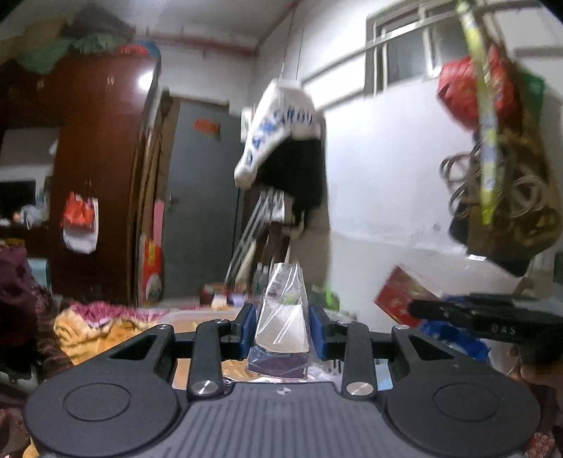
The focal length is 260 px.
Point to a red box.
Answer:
(401, 292)

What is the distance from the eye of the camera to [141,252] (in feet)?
6.952

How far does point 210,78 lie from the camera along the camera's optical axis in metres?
2.382

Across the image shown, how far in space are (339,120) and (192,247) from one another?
1.832m

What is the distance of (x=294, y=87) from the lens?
118.3cm

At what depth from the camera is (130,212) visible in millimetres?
1944

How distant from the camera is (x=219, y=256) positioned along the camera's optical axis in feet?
8.572

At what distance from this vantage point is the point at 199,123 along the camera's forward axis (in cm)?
227.9

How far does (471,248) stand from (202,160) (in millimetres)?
2405

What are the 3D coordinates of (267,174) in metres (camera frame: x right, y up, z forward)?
(-0.062, 0.352, 1.185)

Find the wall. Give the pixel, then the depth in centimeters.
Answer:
(387, 158), 96.4 centimeters

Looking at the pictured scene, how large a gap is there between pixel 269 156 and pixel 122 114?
154.6 centimetres

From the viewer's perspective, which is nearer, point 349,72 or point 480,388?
point 480,388

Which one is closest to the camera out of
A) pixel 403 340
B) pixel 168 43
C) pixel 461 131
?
pixel 403 340

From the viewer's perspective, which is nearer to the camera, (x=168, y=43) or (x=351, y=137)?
(x=351, y=137)

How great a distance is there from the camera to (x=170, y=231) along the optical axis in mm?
2354

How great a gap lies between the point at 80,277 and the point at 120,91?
1.617 metres

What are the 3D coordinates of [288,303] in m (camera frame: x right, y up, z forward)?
(0.004, -0.030, 0.148)

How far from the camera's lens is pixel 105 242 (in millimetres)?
1816
